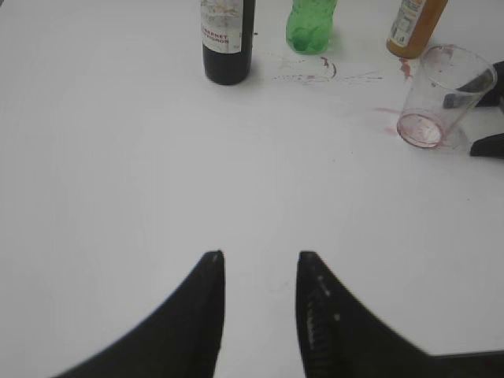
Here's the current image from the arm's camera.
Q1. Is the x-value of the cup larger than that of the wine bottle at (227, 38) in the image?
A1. yes

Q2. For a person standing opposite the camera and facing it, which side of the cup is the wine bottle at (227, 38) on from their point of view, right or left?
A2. right

